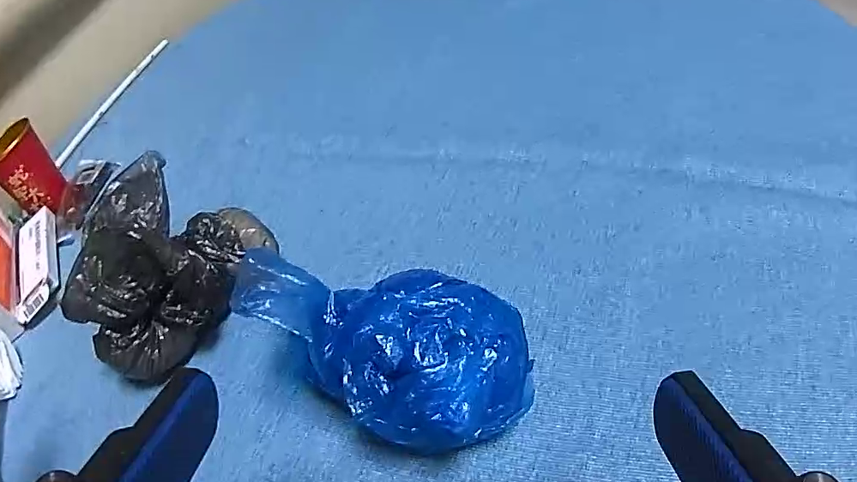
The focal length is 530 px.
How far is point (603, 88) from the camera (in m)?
0.33
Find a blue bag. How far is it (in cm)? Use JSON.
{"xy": [425, 354], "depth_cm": 16.9}
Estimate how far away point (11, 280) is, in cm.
32.2
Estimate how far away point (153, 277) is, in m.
0.24
